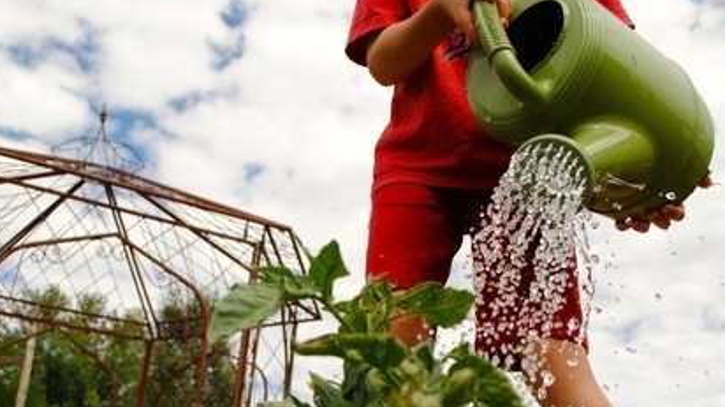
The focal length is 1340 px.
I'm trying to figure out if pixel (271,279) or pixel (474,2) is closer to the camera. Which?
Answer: pixel (271,279)
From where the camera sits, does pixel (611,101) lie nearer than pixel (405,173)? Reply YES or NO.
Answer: YES
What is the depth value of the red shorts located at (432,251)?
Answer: ~5.8ft
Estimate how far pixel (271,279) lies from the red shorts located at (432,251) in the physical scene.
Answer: ~2.2ft
